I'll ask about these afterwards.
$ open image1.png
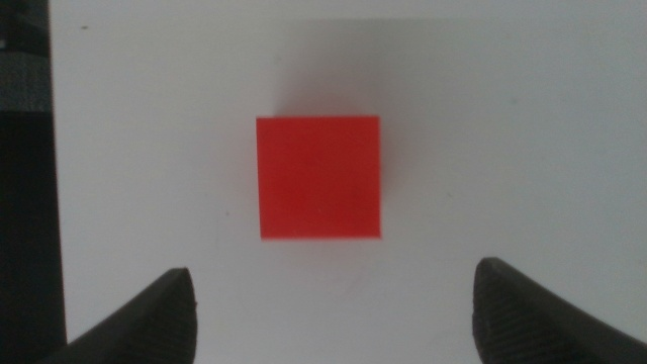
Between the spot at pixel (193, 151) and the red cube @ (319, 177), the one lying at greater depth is the spot at pixel (193, 151).
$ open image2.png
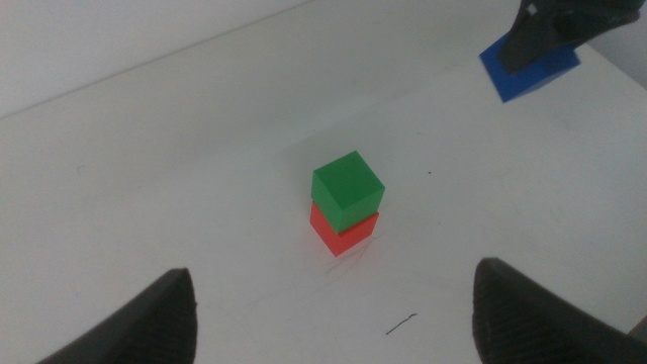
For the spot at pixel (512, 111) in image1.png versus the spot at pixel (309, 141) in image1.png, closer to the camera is the spot at pixel (309, 141) in image1.png.
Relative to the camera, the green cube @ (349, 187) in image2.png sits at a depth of 417 millimeters.
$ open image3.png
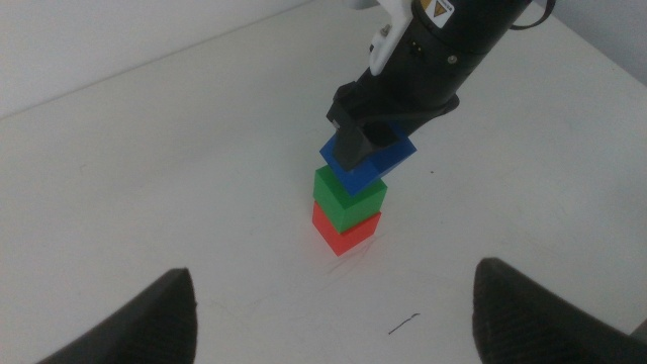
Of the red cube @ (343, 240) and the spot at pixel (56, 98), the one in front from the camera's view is the red cube @ (343, 240).
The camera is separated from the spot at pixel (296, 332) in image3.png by 455 millimeters.
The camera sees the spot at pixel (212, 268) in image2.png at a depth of 486 millimeters.
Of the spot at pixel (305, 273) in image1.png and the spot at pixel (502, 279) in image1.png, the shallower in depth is the spot at pixel (502, 279) in image1.png.
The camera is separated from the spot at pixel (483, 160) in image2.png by 574 millimeters.
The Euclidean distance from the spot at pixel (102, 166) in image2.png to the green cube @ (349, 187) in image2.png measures 320 millimeters.
